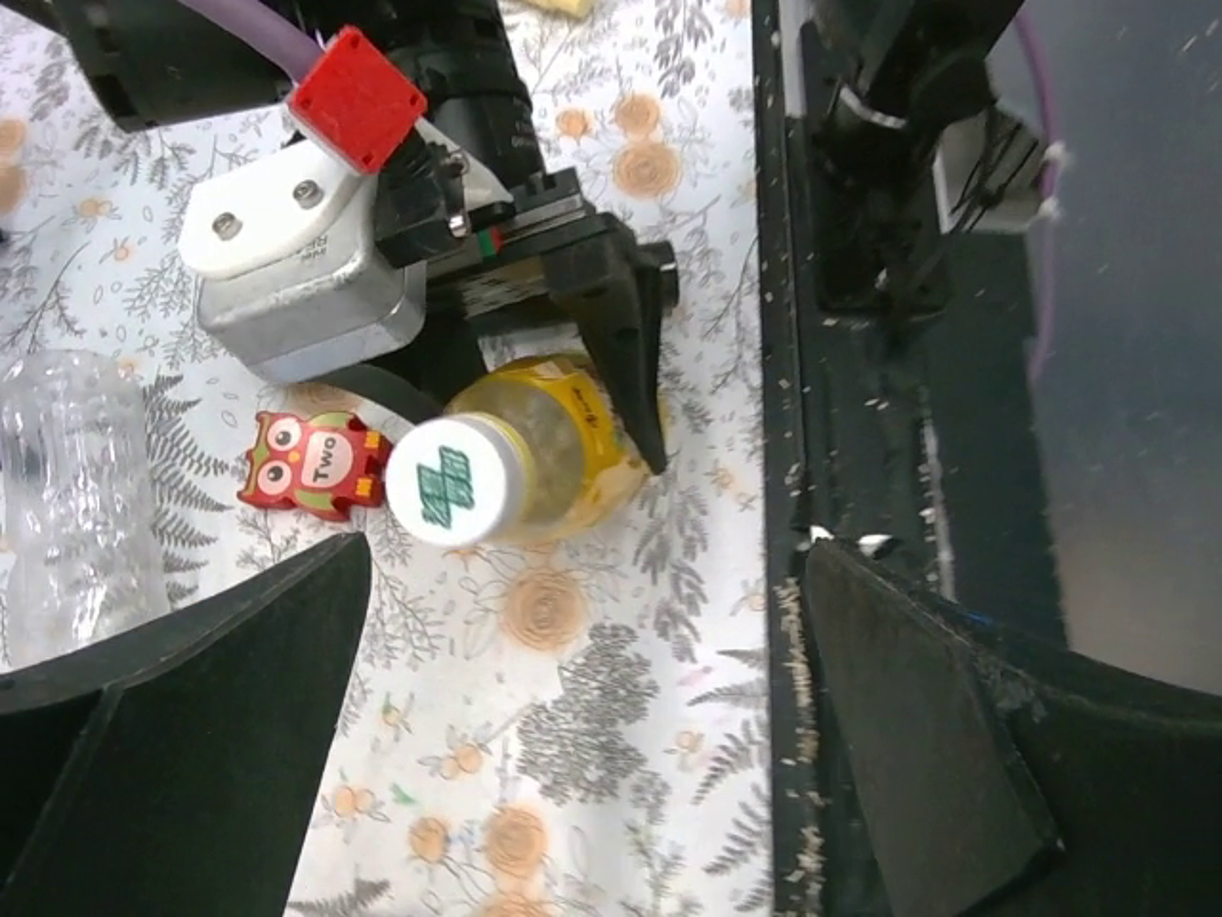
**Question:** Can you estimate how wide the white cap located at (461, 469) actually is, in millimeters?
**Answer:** 33 millimeters.

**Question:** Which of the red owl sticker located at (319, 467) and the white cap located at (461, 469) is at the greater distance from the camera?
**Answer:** The red owl sticker.

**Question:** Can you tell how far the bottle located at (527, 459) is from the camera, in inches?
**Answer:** 7.0 inches.

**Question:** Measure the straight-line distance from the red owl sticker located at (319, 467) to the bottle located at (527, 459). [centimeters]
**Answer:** 23.3 centimeters.

